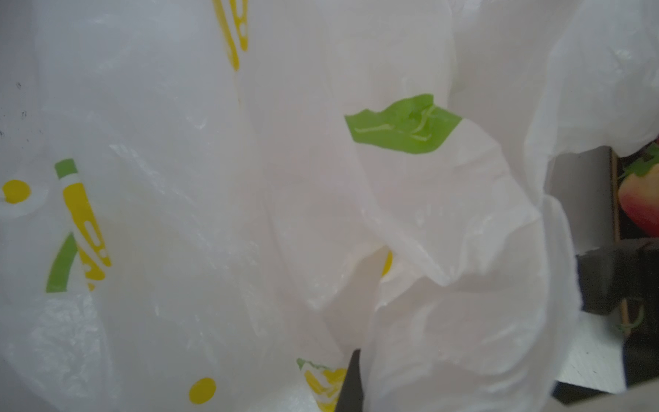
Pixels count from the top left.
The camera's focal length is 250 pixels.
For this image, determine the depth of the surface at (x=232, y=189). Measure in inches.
8.2 in
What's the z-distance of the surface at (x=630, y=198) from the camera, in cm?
16.2 cm
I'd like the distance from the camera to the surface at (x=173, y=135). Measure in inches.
8.2 in
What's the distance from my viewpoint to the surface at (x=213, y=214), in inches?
8.2 in
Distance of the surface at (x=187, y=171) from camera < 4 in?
No
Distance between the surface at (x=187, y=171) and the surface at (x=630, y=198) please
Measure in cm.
33.6 cm
